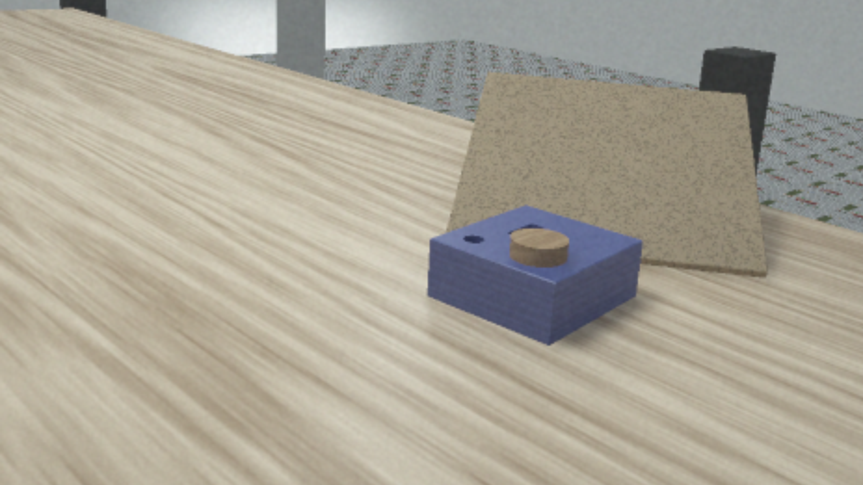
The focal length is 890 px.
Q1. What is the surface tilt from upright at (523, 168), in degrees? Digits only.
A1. 65

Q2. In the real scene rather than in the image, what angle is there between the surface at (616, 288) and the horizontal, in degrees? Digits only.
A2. 90

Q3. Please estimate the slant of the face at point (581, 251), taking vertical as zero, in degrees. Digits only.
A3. 90

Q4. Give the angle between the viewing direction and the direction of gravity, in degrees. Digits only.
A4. 69

